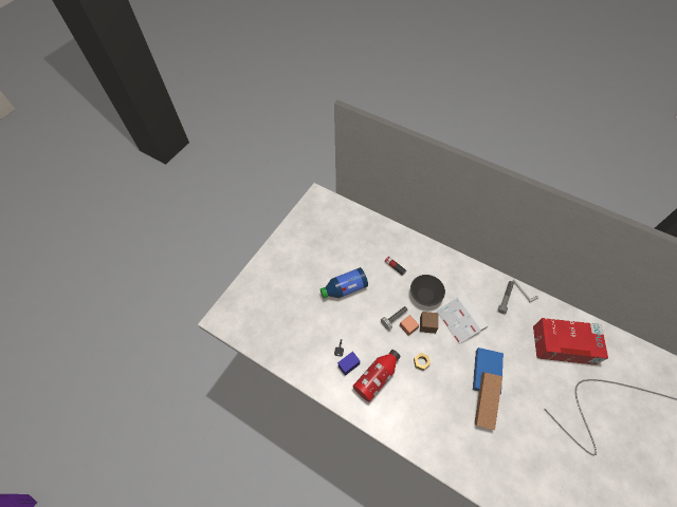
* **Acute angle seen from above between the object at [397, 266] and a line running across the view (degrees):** 44
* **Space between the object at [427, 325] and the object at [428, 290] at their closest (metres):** 0.020
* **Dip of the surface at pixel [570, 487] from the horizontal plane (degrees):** 0
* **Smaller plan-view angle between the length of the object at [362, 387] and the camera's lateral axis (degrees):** 47
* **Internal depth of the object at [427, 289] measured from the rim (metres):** 0.034
